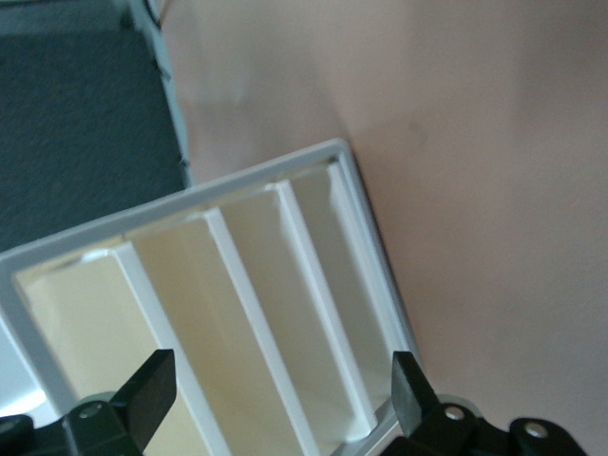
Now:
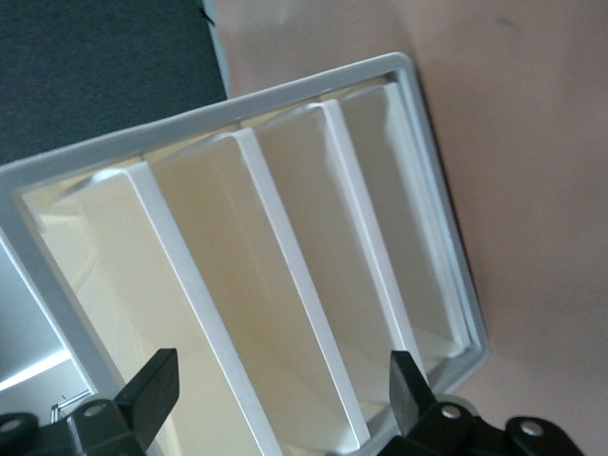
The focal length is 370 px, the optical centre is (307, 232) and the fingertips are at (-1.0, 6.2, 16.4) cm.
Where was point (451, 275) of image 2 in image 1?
[390, 318]
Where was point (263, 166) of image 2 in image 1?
[228, 239]
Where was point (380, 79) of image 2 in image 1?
[324, 160]
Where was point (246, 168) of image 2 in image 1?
[213, 241]
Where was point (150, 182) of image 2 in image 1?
[134, 259]
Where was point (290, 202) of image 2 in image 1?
[250, 267]
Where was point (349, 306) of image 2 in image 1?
[303, 352]
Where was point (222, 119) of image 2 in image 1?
[194, 202]
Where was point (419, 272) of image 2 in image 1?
[363, 317]
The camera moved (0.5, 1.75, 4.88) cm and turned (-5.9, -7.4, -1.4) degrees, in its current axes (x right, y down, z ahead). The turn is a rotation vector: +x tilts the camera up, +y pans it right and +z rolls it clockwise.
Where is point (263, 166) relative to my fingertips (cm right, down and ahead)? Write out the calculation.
Same point in image 1: (228, 239)
Lens distortion: small
With the camera's turn undone = (228, 239) rotated by (5.9, 7.4, 1.4) degrees = (277, 200)
Parallax in y = 200 - 166 = 34 px
Pixels from centre = 200 - 232 = -32 px
Depth = (focal length * move down - pixels from centre * move ahead) / parallax = (370 * 1.75 - (-32) * 4.88) / 34 = (647.5 - (-156.16)) / 34 = 803.66 / 34 = 23.6 cm
Right of the camera = (x - centre x) * depth / focal length = (263 - 307) * 23.6 / 370 = -2.8 cm
Down from the camera = (y - centre y) * depth / focal length = (166 - 232) * 23.6 / 370 = -4.2 cm
From the fingertips = (right, down, depth) - fingertips = (-2.8, -4.2, 23.6) - (-1.0, 6.2, 16.4) = (-1.8, -10.4, 7.2) cm
Would the fingertips close on that exact spot? no
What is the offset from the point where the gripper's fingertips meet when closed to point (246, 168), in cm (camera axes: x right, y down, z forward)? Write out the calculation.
Same point in image 1: (213, 241)
Lens distortion: small
With the camera's turn undone = (213, 241) rotated by (5.9, 7.4, 1.4) degrees = (263, 201)
Parallax in y = 201 - 168 = 33 px
Pixels from centre = 201 - 232 = -31 px
Depth = (focal length * move down - pixels from centre * move ahead) / parallax = (370 * 1.75 - (-31) * 4.88) / 33 = (647.5 - (-151.28)) / 33 = 798.78 / 33 = 24.2 cm
Right of the camera = (x - centre x) * depth / focal length = (246 - 307) * 24.2 / 370 = -4.0 cm
Down from the camera = (y - centre y) * depth / focal length = (168 - 232) * 24.2 / 370 = -4.2 cm
From the fingertips = (right, down, depth) - fingertips = (-4.0, -4.2, 24.2) - (-1.0, 6.2, 16.4) = (-3.0, -10.4, 7.8) cm
Would the fingertips close on that exact spot? no
